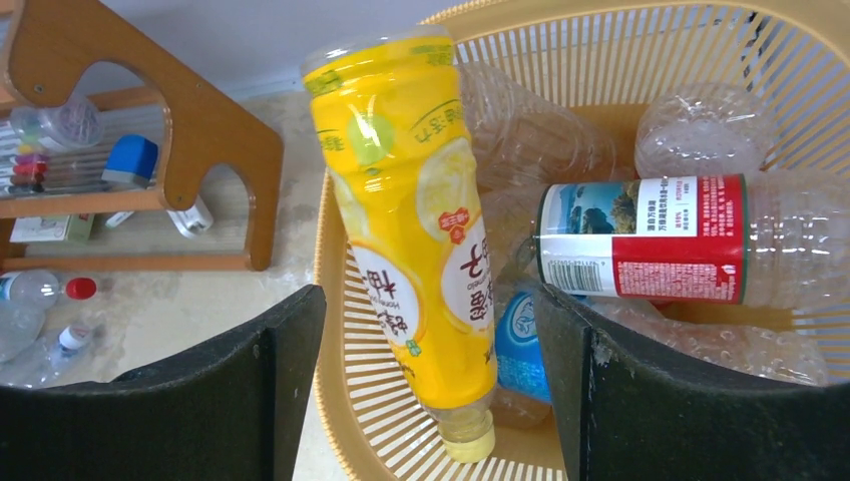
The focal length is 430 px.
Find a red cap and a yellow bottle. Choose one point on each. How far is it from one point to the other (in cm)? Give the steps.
Red cap: pixel (80, 288), depth ≈ 60.1 cm
Yellow bottle: pixel (382, 82), depth ≈ 15.8 cm
Gap across the image ≈ 49.2 cm
Depth gap = 60.1 - 15.8 = 44.3 cm
Distance = sqrt(gap across the image^2 + depth gap^2) = sqrt(49.2^2 + 44.3^2) = 66.2 cm
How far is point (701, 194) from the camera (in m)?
0.190
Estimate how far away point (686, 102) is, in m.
0.238
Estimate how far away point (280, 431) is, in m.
0.105
